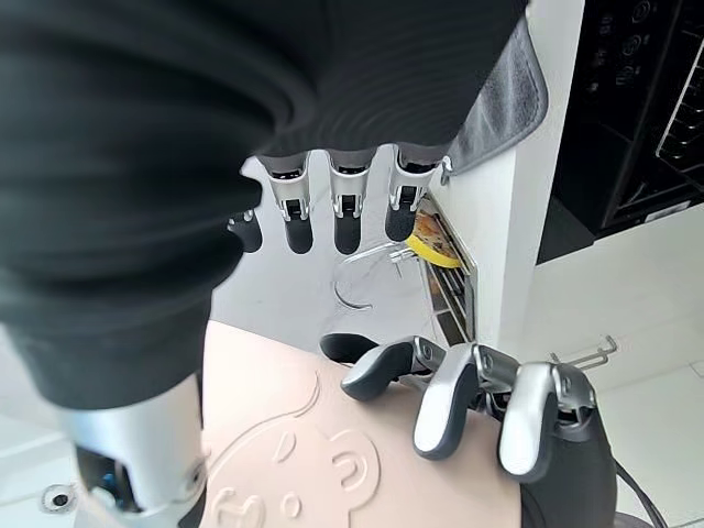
Query: Please tell me the depth of the spot at pixel (339, 497) as seen from the camera.
Options: 237 mm | 136 mm
Result: 136 mm
Query: How far into the scene is the spot at pixel (490, 458), counting from the camera?
Options: 141 mm | 239 mm
Result: 141 mm
Query: Estimate the real-world distance between the spot at pixel (156, 446) and the spot at pixel (149, 26).
Options: 141 mm | 68 mm | 33 mm
Result: 68 mm
Query: Is the spot at pixel (156, 446) farther from the camera than the spot at pixel (149, 26)?
Options: No | Yes
Result: Yes
Query: Is the spot at pixel (495, 372) further away from the camera than the spot at pixel (583, 277)?
Options: No | Yes
Result: No
Query: Where along the depth axis is the spot at pixel (593, 433), counting from the camera?
Options: 295 mm | 143 mm
Result: 143 mm
